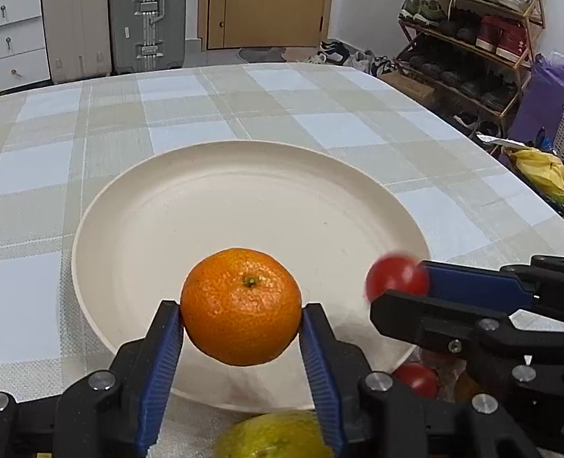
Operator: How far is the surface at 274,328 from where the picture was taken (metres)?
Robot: The distance from the camera to the surface at 274,328 is 0.109 m.
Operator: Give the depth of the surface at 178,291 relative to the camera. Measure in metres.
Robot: The distance between the lens and the surface at 178,291 is 0.186 m.
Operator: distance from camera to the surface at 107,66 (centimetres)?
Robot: Measured from the camera, the surface at 107,66 is 165.0 cm away.
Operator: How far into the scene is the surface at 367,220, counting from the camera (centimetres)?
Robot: In camera coordinates, the surface at 367,220 has a depth of 24.1 cm.
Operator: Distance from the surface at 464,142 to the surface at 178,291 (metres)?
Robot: A straight line from the surface at 178,291 to the surface at 464,142 would be 0.382 m long.
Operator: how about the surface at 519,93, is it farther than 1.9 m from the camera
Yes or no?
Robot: No
